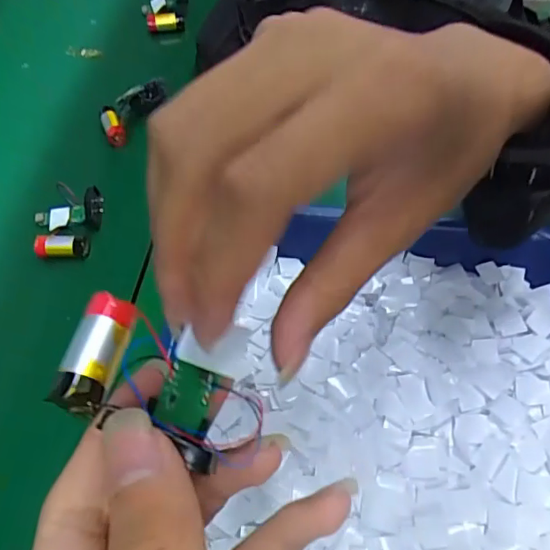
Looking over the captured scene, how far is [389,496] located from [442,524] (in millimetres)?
28

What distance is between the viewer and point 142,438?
117 mm

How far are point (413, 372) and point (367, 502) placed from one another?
0.075m

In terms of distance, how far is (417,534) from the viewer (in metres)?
0.253

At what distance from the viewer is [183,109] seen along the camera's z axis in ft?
0.461

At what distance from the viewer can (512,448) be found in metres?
0.274

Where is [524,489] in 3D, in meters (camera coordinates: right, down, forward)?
(0.129, 0.111, 0.265)

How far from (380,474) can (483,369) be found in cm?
8.9

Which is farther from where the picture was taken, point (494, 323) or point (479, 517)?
point (494, 323)

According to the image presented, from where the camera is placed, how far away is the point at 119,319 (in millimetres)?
154

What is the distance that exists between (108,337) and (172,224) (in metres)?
0.043

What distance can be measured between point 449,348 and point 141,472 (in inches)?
9.21

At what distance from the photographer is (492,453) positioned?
0.891ft

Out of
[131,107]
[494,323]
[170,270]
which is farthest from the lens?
[131,107]

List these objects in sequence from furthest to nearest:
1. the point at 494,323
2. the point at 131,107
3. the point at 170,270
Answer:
the point at 131,107, the point at 494,323, the point at 170,270

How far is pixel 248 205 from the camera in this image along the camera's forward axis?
4.45 inches

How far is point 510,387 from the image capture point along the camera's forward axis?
0.288 m

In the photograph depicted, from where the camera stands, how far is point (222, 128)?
12.9 cm

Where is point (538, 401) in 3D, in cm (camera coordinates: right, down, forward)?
(14.4, 6.9, 28.3)

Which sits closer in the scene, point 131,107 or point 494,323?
point 494,323

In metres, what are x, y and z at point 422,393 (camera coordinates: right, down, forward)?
(0.081, 0.066, 0.282)

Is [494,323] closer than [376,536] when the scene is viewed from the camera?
No
